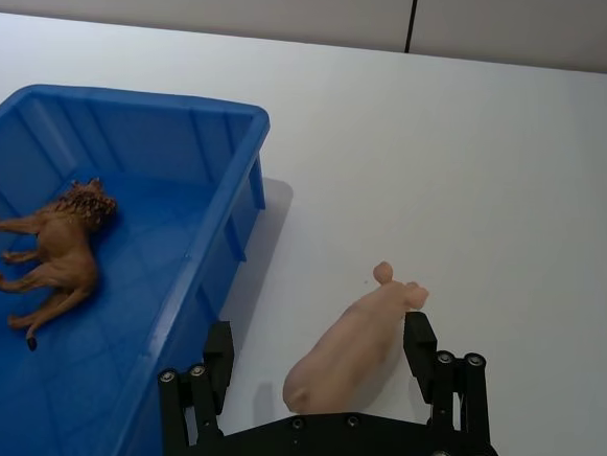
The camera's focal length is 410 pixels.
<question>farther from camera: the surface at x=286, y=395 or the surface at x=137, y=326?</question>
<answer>surface at x=137, y=326</answer>
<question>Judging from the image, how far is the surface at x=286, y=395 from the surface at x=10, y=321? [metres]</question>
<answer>0.172</answer>
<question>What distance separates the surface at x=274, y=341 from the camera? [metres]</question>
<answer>0.241</answer>
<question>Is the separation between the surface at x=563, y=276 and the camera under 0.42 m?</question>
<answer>yes</answer>
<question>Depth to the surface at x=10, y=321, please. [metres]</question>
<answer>0.236</answer>
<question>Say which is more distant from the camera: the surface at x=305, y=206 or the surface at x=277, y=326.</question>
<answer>surface at x=305, y=206</answer>
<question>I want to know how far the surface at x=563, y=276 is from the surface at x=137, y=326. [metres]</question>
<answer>0.270</answer>
